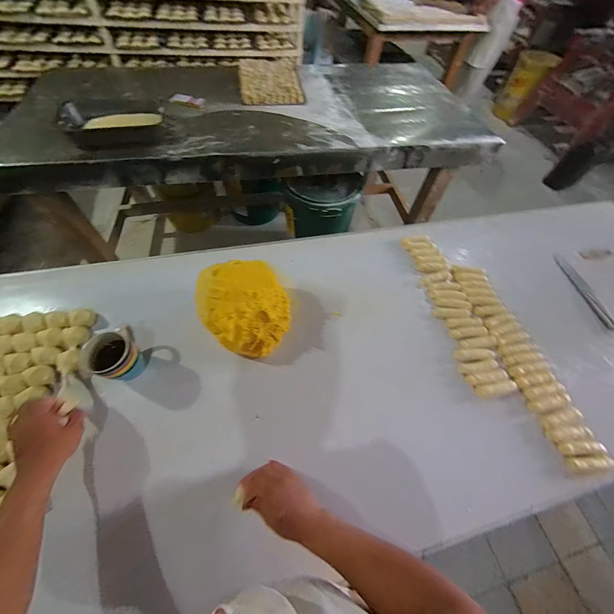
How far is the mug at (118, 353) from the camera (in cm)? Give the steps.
Edge pixels: (80, 360), (148, 360)
Real size ≈ 14.7 cm
Size in the image = 148 - 80 = 68 px
Focal length ≈ 260 px
Depth = focal length * real size / size in the image = 260 * 14.7 / 68 = 56.2 cm
